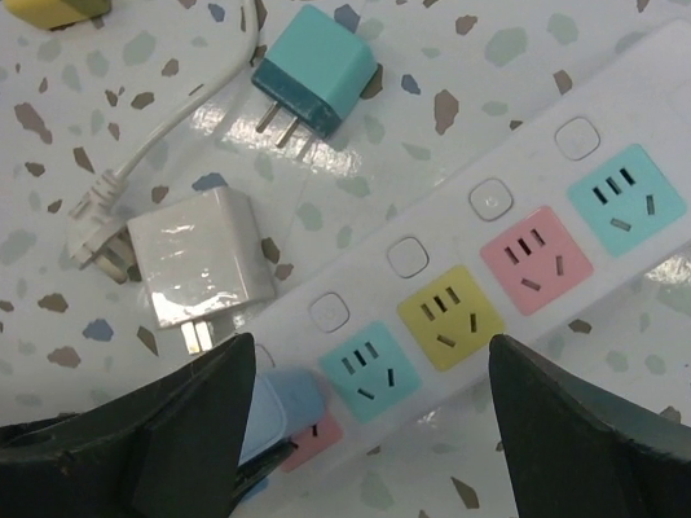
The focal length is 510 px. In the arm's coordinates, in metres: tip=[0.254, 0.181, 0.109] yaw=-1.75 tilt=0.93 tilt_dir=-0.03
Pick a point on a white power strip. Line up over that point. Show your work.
White power strip: at (656, 149)
Going straight down, the gripper lands at: (403, 334)
Offset right in the image ≈ 0.100 m
Offset up in the image ≈ 0.074 m
Image right, in the arm's axes = (cos(yaw), sin(yaw)) = (cos(-1.75), sin(-1.75)) = (-0.178, -0.984)
Image up, in the arm's axes = (-sin(yaw), cos(yaw)) = (0.984, -0.178)
Move = offset right × image right + offset up × image up = 0.100 × (-0.178, -0.984) + 0.074 × (0.984, -0.178) = (0.055, -0.112) m
Target = tip + move = (0.254, 0.181) + (0.055, -0.112) = (0.309, 0.069) m
Length of the move = √(0.055² + (-0.112)²) = 0.125 m
Already lined up (within 0.02 m)? 0.125 ≥ 0.02, so no
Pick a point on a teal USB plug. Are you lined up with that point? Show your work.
Teal USB plug: at (317, 67)
Going straight down, the gripper lands at: (403, 334)
Offset right in the image ≈ -0.038 m
Offset up in the image ≈ 0.118 m
Image right, in the arm's axes = (cos(yaw), sin(yaw)) = (cos(-1.75), sin(-1.75)) = (-0.178, -0.984)
Image up, in the arm's axes = (-sin(yaw), cos(yaw)) = (0.984, -0.178)
Move = offset right × image right + offset up × image up = -0.038 × (-0.178, -0.984) + 0.118 × (0.984, -0.178) = (0.123, 0.016) m
Target = tip + move = (0.254, 0.181) + (0.123, 0.016) = (0.377, 0.197) m
Length of the move = √(0.123² + 0.016²) = 0.124 m
Lined up (within 0.02 m)? 0.124 ≥ 0.02, so no
